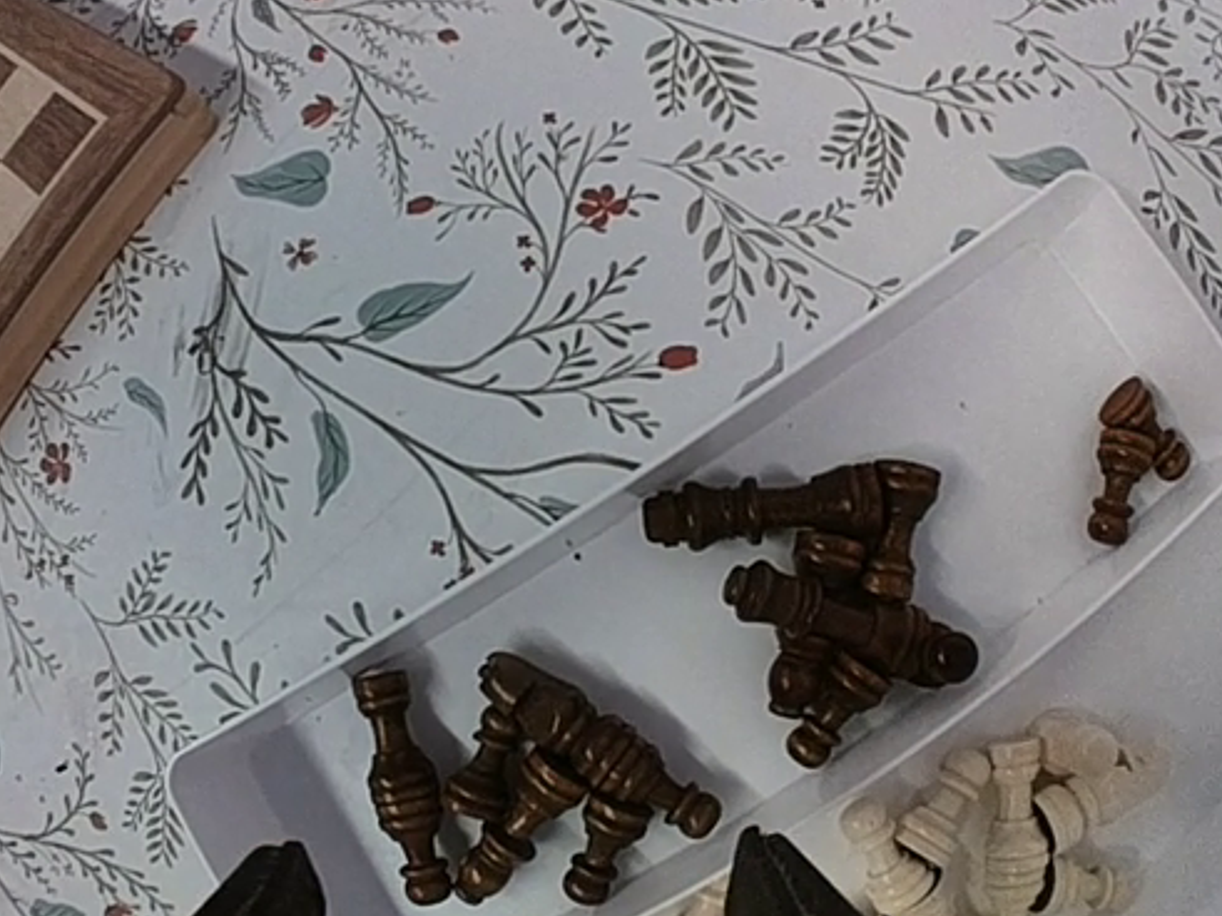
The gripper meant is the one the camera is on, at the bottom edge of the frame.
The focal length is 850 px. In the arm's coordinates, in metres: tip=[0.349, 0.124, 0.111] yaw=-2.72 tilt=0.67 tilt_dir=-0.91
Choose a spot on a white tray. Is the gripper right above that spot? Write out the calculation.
White tray: pixel (981, 374)
Spot straight below the gripper: (589, 768)
Offset right in the picture ≈ 0.103 m
Offset up in the picture ≈ 0.088 m
Picture right, in the arm's axes = (cos(yaw), sin(yaw)) = (cos(-2.72), sin(-2.72)) = (-0.912, -0.409)
Picture up, in the arm's axes = (-sin(yaw), cos(yaw)) = (0.409, -0.912)
Move = offset right · picture right + offset up · picture up = 0.103 · (-0.912, -0.409) + 0.088 · (0.409, -0.912) = (-0.058, -0.122) m
Goal = tip + move = (0.349, 0.124) + (-0.058, -0.122) = (0.291, 0.002) m
Distance to move = √((-0.058)² + (-0.122)²) = 0.135 m
Lined up (within 0.02 m)? 0.135 ≥ 0.02, so no
